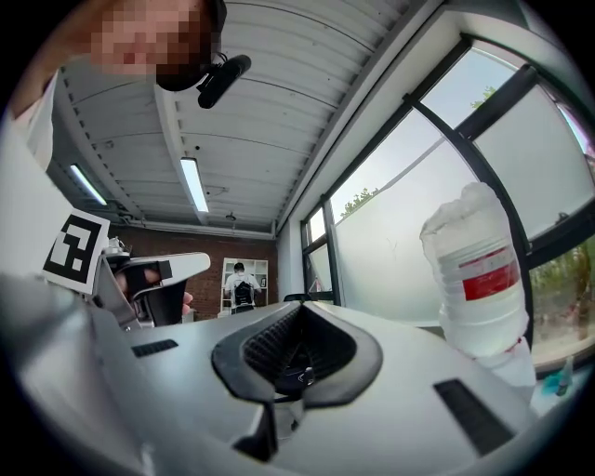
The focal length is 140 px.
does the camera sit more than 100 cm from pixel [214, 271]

Yes

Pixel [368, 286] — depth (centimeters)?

Roughly 127 cm

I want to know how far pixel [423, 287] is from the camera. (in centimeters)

Roughly 78 cm

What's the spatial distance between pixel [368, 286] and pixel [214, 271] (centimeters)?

Roughly 300 cm

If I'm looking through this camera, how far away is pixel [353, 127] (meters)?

Roughly 1.15 m

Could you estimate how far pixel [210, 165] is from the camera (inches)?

Roughly 67 in

